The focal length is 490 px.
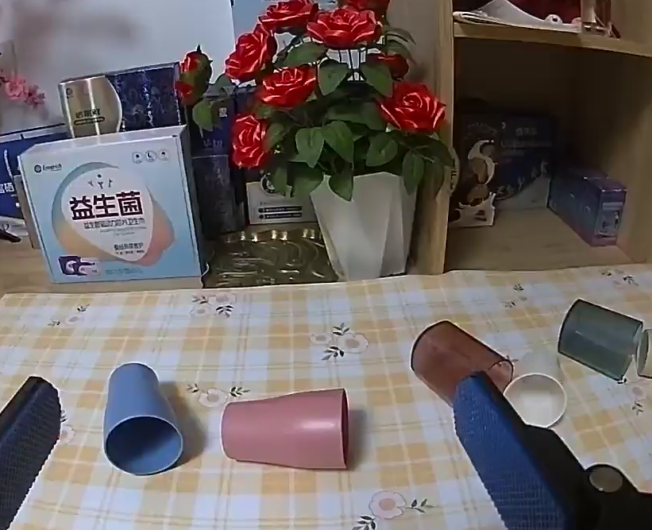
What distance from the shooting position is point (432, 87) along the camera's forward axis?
1.987ft

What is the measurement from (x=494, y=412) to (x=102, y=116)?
0.810 m

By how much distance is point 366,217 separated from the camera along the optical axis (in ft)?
2.191

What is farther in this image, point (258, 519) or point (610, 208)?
point (610, 208)

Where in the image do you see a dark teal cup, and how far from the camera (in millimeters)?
[598, 338], 494 millimeters

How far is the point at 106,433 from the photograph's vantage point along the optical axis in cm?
37.1

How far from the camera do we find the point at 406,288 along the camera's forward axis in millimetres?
686

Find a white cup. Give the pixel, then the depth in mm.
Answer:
(537, 392), 446 mm

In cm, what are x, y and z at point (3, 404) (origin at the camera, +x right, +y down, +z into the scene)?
(-36.5, 17.0, 46.0)

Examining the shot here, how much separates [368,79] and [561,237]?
562 millimetres

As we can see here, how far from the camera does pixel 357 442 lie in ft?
1.464

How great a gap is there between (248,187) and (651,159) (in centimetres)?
74.5

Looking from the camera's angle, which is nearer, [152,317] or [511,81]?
[152,317]

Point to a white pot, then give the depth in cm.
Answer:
[368, 230], 68.1 cm

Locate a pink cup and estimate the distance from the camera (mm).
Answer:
(287, 429), 391 mm

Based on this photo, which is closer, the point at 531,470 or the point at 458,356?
the point at 531,470

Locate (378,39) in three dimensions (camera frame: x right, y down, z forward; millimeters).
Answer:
(63, -242, 491)

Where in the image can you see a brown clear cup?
(457, 355)

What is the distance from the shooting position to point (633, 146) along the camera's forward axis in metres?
0.743

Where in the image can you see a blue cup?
[143, 419]

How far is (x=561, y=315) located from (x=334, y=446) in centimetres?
40.1

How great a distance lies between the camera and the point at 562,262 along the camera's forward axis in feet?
2.583

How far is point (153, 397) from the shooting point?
41.6 cm
